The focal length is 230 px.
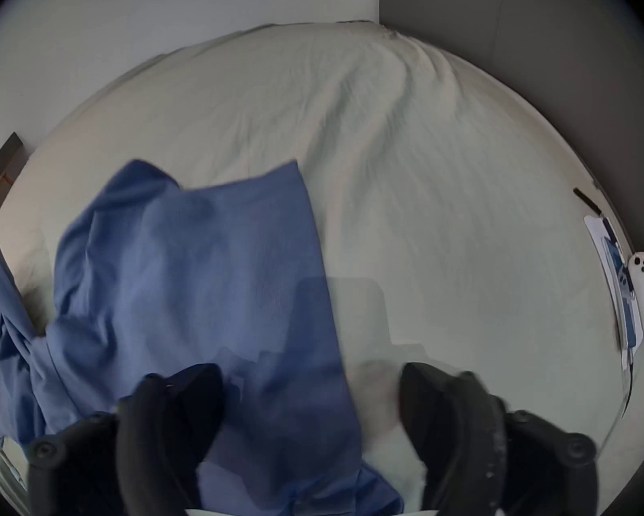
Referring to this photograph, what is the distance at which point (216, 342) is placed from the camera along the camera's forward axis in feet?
0.38

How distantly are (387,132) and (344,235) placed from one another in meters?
0.13

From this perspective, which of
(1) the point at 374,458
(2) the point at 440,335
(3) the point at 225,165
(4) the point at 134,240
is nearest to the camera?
(1) the point at 374,458

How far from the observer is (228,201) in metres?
0.15

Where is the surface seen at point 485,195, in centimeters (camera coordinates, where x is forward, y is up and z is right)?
(15.9, 5.4, 14.0)

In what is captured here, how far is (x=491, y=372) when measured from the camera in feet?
0.33

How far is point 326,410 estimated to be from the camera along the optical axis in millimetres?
96

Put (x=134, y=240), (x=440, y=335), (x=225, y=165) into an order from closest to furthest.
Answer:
(x=440, y=335) < (x=134, y=240) < (x=225, y=165)

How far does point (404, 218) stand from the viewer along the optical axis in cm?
14.6

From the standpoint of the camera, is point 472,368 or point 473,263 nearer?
point 472,368

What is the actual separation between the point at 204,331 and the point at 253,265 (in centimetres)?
4.8

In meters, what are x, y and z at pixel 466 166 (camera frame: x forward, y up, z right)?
(0.174, 0.085, 0.134)

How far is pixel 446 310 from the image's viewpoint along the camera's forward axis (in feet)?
0.39

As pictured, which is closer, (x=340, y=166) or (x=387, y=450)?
(x=387, y=450)

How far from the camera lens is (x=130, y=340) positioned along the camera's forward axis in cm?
10.7

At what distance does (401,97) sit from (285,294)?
0.28 metres

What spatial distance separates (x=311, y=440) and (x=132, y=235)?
185 mm

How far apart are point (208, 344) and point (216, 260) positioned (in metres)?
0.05

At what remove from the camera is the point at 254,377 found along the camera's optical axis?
0.11 m

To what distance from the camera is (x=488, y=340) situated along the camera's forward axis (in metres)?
0.11

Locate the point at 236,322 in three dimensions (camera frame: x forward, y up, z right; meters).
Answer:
(0.115, -0.035, -0.046)

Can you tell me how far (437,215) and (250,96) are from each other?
261 mm
